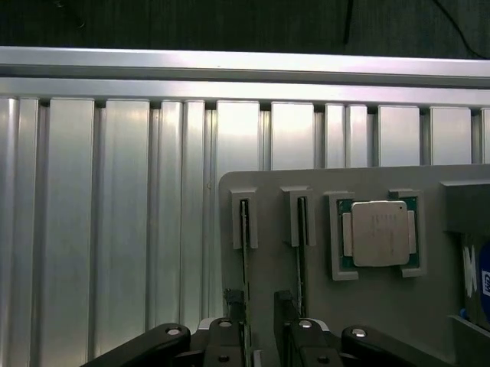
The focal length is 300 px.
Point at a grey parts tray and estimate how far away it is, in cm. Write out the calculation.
Position in the image: (403, 290)
Endpoints: (223, 270), (461, 262)
Span in the image = √((461 − 223)² + (270 − 262)²) = 238 px
Physical span ≈ 16.9 cm
Depth = focal length × physical span ÷ span in the image = 300 × 16.9 ÷ 238 = 21.3 cm
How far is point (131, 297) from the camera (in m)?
0.212
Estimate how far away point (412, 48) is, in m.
1.107
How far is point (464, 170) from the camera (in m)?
0.217
